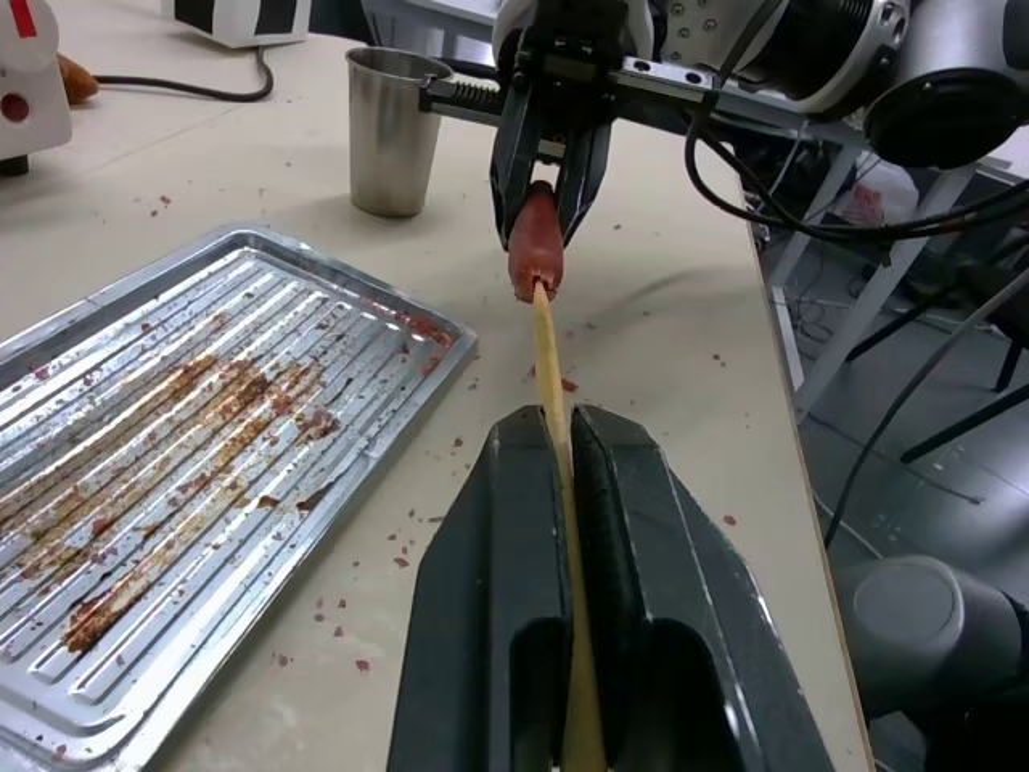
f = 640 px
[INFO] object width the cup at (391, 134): 5 cm.
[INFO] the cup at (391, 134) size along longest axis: 10 cm.
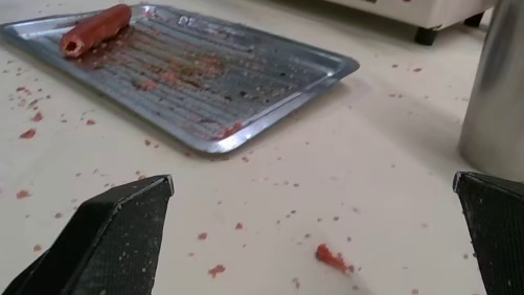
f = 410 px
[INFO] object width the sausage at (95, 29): 2 cm.
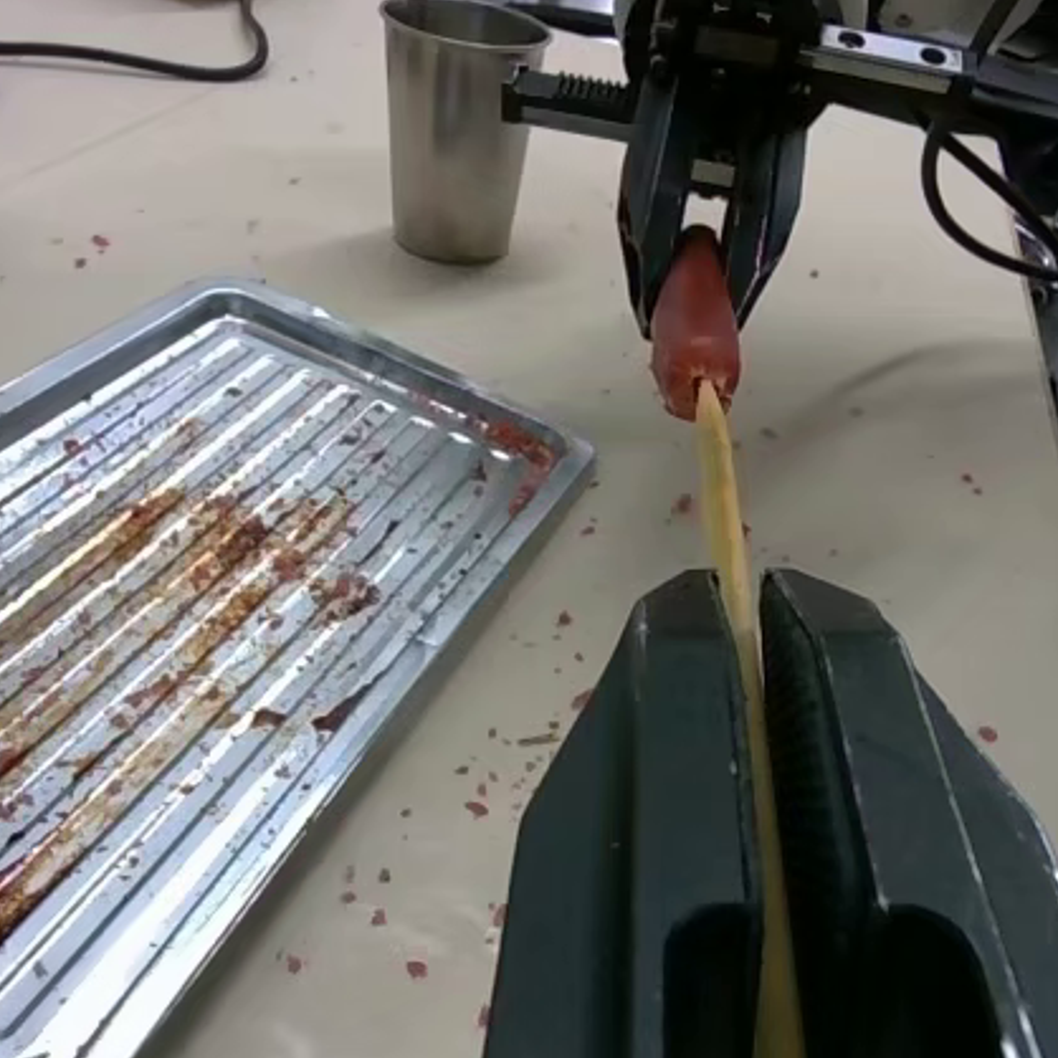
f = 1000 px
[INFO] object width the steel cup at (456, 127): 5 cm.
